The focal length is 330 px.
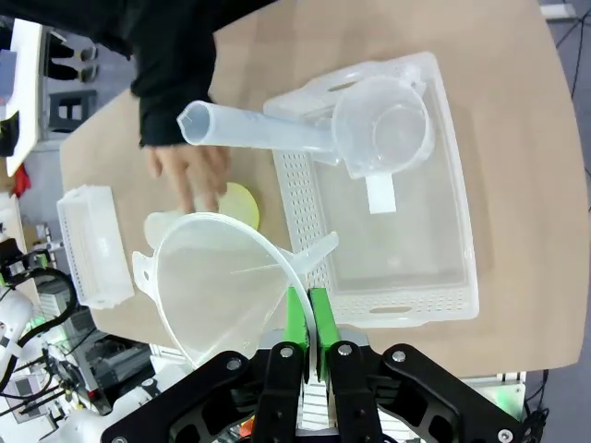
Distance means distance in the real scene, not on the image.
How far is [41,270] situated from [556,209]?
851mm

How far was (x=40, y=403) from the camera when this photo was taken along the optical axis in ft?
4.989

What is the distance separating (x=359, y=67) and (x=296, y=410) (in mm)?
345

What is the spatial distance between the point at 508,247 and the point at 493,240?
0.072 feet

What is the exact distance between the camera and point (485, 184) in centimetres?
35.9

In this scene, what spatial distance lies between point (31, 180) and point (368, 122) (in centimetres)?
401.2

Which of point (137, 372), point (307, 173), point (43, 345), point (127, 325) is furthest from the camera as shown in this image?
point (137, 372)

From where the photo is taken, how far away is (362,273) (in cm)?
45.5

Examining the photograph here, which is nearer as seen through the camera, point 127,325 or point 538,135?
point 538,135

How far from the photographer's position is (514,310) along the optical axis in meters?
0.359

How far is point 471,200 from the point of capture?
371 mm

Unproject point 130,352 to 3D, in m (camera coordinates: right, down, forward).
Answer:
(-1.166, 0.879, 2.036)

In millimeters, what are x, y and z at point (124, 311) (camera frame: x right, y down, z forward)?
(-454, 223, 781)

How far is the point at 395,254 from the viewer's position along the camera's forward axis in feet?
1.404

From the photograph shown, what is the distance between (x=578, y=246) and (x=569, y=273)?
3.6cm

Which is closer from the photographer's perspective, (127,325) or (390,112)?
(390,112)

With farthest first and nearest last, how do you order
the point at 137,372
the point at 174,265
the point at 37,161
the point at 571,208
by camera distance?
1. the point at 37,161
2. the point at 137,372
3. the point at 571,208
4. the point at 174,265

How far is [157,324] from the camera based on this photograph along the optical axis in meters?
0.712

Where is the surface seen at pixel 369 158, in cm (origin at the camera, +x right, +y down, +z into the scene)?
(8.5, -8.0, 37.6)

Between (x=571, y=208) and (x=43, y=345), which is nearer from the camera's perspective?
(x=571, y=208)

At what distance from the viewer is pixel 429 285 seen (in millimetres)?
412

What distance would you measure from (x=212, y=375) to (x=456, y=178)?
0.345m

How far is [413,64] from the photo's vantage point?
0.322 metres
